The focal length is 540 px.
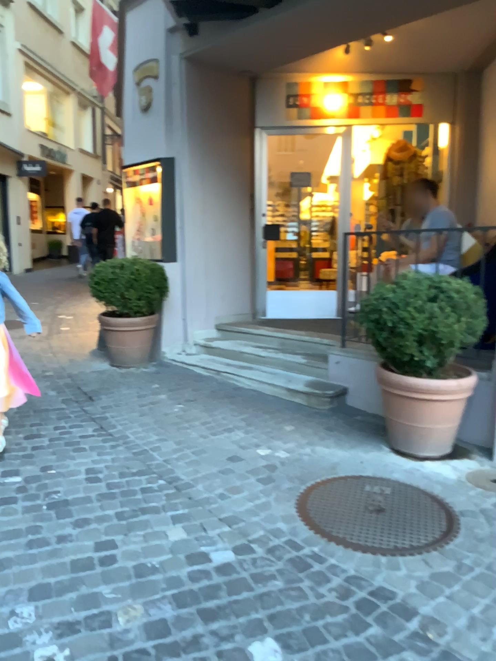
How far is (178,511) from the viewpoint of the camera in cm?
244

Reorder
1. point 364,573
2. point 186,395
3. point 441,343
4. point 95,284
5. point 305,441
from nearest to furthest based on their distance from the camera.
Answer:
point 364,573 < point 441,343 < point 305,441 < point 186,395 < point 95,284

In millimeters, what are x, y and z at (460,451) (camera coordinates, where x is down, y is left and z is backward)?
(755, -1250, -3197)

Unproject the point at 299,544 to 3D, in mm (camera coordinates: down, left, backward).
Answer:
(901, -214, -2213)

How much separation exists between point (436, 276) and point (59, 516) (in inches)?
90.0

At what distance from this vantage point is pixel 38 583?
6.28 ft

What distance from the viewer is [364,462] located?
9.98 feet

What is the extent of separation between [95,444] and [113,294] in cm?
188

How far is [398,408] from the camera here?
307cm

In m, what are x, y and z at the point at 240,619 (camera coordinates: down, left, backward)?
(0.96, 0.02, -1.76)

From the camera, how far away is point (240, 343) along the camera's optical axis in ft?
16.3

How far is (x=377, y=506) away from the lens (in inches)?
100

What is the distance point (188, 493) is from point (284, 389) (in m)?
1.74

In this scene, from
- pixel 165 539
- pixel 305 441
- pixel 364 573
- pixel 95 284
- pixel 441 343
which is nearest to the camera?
pixel 364 573

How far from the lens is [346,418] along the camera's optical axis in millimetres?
3732

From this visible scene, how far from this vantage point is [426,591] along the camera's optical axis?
76.3 inches

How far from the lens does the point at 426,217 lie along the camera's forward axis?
470 centimetres

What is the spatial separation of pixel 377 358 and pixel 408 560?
1.30 metres

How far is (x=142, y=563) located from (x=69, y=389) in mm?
2413

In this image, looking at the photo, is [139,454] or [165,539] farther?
[139,454]

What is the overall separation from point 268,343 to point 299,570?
9.33ft

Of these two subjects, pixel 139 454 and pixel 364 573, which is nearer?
pixel 364 573
